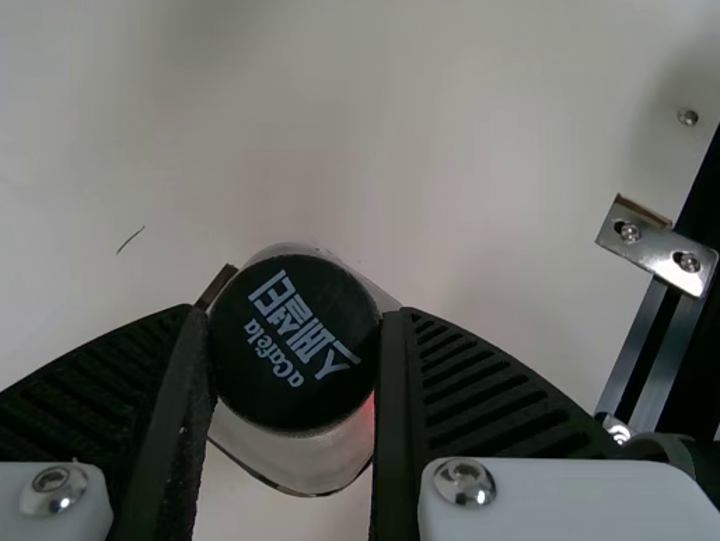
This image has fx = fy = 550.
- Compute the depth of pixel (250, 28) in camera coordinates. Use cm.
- 36.5 cm
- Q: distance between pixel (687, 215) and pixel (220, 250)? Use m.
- 0.293 m
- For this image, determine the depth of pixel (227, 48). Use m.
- 0.360 m
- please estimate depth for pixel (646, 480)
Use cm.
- 7.0 cm
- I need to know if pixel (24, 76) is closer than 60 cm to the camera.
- Yes
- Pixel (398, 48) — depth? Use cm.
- 37.1 cm
